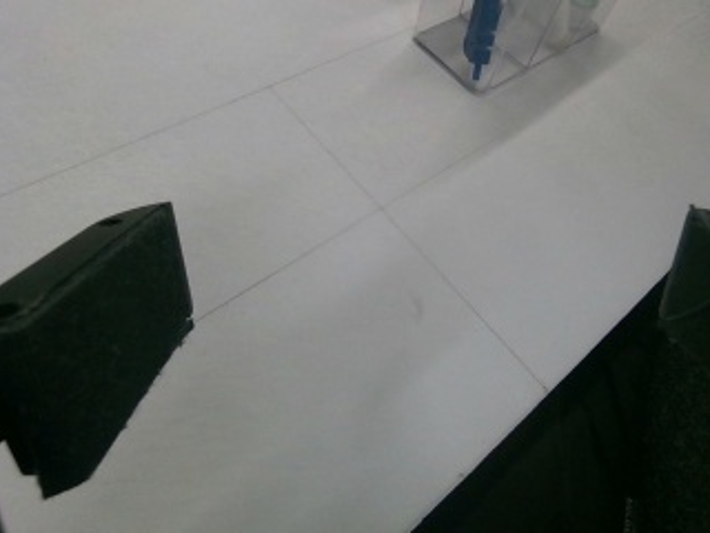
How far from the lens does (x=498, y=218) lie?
0.228m

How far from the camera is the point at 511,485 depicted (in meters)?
0.232

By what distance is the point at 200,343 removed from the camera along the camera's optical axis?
0.609ft

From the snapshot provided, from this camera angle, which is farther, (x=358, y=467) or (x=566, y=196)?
(x=566, y=196)

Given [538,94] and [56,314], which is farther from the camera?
[538,94]

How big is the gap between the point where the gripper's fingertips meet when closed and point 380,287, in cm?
9.8

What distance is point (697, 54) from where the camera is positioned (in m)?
0.312

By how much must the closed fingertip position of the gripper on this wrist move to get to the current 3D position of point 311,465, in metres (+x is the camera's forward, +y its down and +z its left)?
(0.062, 0.074, 0.028)

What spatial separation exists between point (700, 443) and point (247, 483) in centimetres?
19.7

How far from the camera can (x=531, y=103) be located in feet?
0.885

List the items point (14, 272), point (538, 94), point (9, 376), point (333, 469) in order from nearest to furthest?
point (9, 376), point (333, 469), point (14, 272), point (538, 94)

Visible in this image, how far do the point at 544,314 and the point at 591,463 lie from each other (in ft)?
0.327

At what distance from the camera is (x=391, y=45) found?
0.920 ft

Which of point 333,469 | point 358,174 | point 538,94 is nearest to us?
point 333,469

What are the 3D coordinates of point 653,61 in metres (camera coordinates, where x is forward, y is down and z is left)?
(0.302, -0.136, -0.198)

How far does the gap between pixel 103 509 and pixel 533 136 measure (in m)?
0.252

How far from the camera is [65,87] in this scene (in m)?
0.239

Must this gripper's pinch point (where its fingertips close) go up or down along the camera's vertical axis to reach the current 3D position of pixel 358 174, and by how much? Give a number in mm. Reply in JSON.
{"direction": "up", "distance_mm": 40}

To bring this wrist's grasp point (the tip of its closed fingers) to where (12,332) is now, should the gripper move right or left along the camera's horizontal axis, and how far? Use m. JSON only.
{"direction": "left", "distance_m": 0.054}

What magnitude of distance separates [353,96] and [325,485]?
18.9 centimetres

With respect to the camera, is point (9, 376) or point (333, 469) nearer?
point (9, 376)

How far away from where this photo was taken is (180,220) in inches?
8.25

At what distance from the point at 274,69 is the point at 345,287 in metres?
0.133

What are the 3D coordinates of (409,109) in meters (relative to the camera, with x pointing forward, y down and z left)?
(0.257, -0.084, -0.030)

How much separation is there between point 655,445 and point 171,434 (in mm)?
217

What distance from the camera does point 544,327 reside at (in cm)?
20.3

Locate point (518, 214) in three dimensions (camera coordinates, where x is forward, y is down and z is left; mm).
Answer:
(231, -26, -80)
